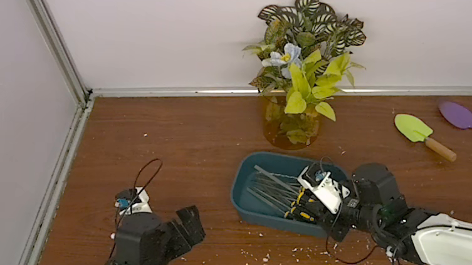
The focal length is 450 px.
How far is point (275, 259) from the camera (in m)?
0.94
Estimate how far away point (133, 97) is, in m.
1.24
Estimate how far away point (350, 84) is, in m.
1.01
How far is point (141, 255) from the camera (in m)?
0.65
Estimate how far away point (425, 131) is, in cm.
115.1
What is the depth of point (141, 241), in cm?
64.4
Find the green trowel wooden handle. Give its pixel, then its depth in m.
(417, 131), 1.153 m
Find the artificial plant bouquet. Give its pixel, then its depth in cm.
(306, 47), 106.0 cm
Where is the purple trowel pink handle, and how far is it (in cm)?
(454, 113), 119.0 cm
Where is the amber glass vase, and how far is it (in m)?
(293, 132), 1.120 m
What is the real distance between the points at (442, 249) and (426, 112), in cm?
63.8
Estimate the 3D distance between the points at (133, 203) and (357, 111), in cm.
65.7
